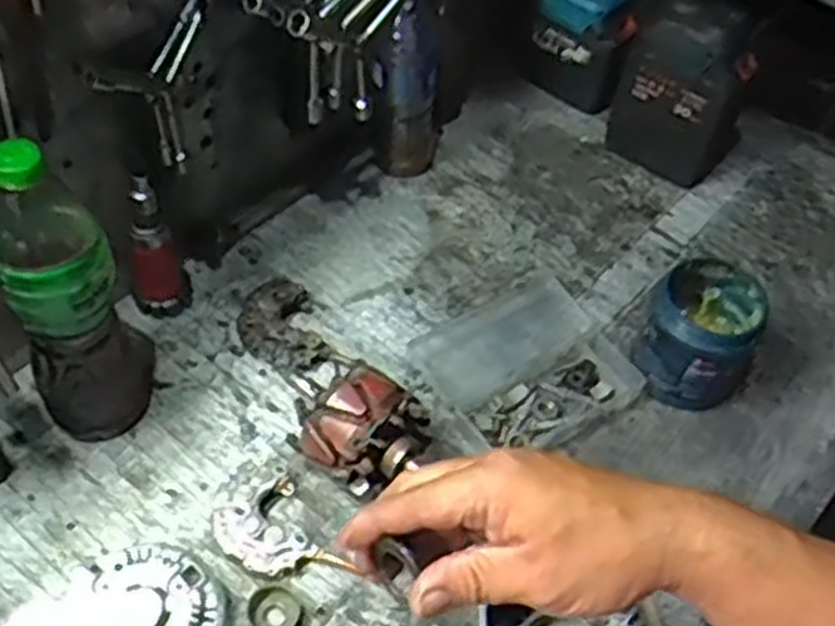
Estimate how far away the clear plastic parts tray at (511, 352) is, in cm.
82.4
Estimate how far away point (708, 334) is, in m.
0.753
